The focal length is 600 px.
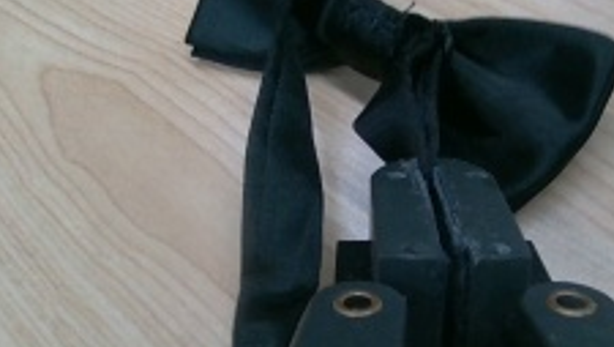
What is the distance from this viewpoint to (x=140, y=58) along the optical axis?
6.36 inches

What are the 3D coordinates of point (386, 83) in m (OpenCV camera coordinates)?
(0.015, -0.017, 0.113)

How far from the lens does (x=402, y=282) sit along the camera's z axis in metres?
0.077

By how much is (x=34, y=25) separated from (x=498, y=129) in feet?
0.443

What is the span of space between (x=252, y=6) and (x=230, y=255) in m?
0.062

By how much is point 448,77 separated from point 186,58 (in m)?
0.078

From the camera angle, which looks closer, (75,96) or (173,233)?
(173,233)

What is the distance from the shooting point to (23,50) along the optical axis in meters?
0.173

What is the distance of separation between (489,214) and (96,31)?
0.130 m

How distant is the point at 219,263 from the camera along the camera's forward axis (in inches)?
4.87

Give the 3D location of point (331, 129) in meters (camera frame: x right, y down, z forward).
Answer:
(0.006, -0.010, 0.131)

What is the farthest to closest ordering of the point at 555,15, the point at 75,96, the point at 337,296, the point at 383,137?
the point at 75,96, the point at 555,15, the point at 383,137, the point at 337,296

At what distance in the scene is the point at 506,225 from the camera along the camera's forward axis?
79 mm

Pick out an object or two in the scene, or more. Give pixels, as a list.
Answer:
- black bow tie (405, 77)

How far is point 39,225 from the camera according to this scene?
14.0 cm

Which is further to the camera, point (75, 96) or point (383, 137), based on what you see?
point (75, 96)

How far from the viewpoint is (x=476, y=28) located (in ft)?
0.357

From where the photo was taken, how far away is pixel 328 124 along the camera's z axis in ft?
0.443
